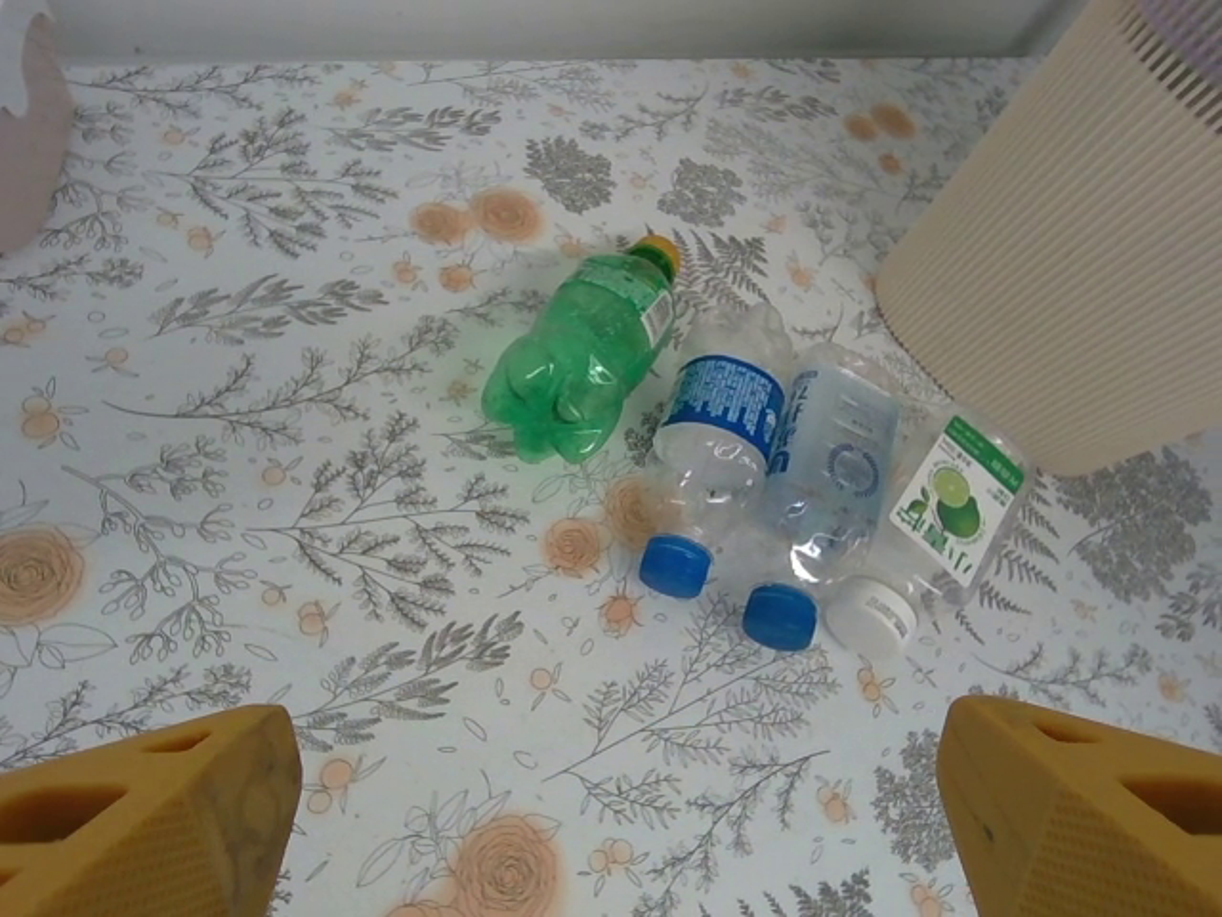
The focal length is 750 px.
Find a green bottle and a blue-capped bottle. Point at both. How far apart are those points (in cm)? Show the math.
Green bottle: at (562, 383), depth ~ 32.4 cm
Blue-capped bottle: at (715, 434), depth ~ 35.1 cm
Gap in the image plane ~ 7.3 cm
Depth gap = 35.1 - 32.4 = 2.7 cm
Total distance = sqrt(gap in the image plane**2 + depth gap**2) = sqrt(7.3**2 + 2.7**2) = 7.8 cm
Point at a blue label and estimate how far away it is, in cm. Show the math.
Position in the image: (722, 392)
Edge pixels: (676, 384), (777, 418)
Apparent size = sqrt((777 - 676)**2 + (418 - 384)**2) = 107 px
Real size ~ 5.2 cm
Distance = focal length * real size / apparent size = 750 * 5.2 / 107 = 36.4 cm
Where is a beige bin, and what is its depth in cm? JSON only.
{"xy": [35, 104], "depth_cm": 32.8}
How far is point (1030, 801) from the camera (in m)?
0.075
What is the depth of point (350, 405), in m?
0.359
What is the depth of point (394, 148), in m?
0.436
